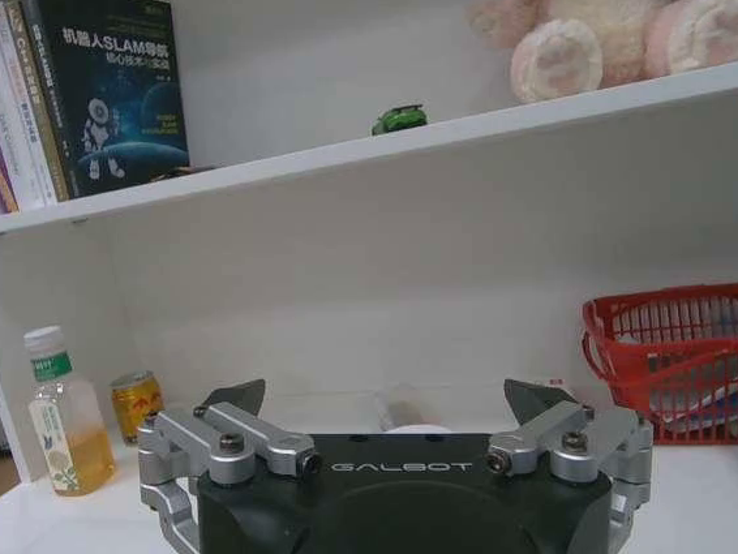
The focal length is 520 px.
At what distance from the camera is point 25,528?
55.8 centimetres

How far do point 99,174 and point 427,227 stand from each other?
41.9cm

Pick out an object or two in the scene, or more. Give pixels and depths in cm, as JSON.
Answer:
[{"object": "tiny green toy car", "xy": [399, 120], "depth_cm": 45.3}]

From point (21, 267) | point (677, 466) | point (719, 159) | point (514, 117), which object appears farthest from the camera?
point (21, 267)

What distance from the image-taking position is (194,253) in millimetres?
789

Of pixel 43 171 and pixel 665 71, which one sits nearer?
pixel 665 71

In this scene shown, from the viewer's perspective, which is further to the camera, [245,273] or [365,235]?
[245,273]

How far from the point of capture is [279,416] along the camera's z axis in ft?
2.40

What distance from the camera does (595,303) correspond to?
2.089 ft

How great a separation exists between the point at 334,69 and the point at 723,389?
0.57 meters

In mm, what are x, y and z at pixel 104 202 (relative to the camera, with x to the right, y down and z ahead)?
(-279, -79, 532)

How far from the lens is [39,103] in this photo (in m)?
0.59

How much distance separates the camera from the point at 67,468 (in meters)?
0.60

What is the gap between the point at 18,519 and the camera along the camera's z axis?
22.87 inches

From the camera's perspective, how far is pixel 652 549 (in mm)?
391

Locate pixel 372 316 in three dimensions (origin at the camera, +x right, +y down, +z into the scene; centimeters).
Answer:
(0.4, 5.6, 73.6)

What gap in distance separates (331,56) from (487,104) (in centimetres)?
21.4

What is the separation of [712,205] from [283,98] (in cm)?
55.2
